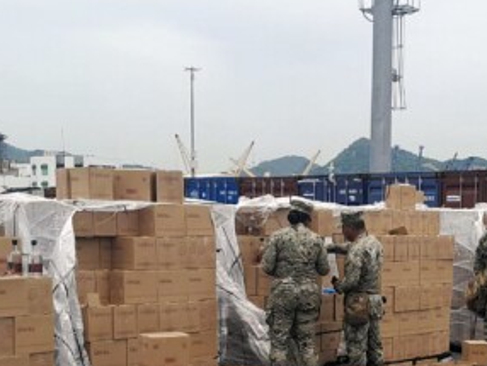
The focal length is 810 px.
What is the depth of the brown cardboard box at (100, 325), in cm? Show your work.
Edge pixels: (98, 305), (98, 340)
Actual size ≈ 30.8 cm
Size in pixels = 340 - 305 = 35 px
Distance from the camera = focal length · actual size / size in pixels = 810 · 30.8 / 35 = 712.8 cm
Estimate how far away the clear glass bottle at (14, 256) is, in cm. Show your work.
Edge pixels: (14, 239), (14, 274)
Actual size ≈ 29.4 cm
Size in pixels = 274 - 239 = 35 px
Distance from the camera = focal length · actual size / size in pixels = 810 · 29.4 / 35 = 680.4 cm
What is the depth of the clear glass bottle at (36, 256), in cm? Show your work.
Edge pixels: (35, 239), (35, 273)
Actual size ≈ 28.6 cm
Size in pixels = 273 - 239 = 34 px
Distance from the camera = focal length · actual size / size in pixels = 810 · 28.6 / 34 = 681.4 cm
